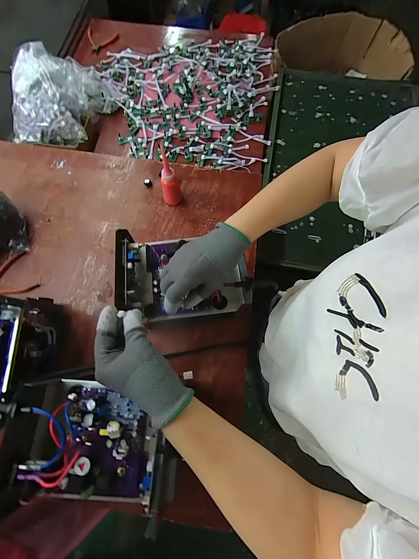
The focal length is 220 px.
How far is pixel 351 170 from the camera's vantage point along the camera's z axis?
0.869 feet

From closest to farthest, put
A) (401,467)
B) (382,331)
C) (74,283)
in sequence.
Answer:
(401,467) → (382,331) → (74,283)

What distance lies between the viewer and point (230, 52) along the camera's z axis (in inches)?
34.41

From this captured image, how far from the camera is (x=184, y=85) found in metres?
0.802

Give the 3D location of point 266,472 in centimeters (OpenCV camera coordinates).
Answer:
(6.1, 20.5, 23.8)

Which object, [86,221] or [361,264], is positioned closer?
[361,264]

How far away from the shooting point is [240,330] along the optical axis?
0.558 m

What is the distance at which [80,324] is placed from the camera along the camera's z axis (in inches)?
20.44

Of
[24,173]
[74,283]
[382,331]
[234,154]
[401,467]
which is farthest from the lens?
[234,154]

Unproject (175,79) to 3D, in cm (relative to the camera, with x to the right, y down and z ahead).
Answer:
(-12.4, -73.1, 81.7)

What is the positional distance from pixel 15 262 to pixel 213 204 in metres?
0.520

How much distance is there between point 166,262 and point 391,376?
33.6 centimetres

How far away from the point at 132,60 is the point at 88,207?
2.250 feet

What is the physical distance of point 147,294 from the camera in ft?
1.334

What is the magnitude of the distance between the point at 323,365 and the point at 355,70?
1.692 meters

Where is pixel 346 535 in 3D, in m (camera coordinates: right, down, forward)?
(0.102, 0.190, 0.167)

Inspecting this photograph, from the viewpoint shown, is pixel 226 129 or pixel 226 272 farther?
pixel 226 129

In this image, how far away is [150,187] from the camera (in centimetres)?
62.2

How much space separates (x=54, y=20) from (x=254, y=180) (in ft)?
5.405

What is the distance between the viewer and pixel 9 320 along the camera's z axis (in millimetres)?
390

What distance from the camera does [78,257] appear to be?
565 millimetres

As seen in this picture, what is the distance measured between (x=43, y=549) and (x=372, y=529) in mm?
664
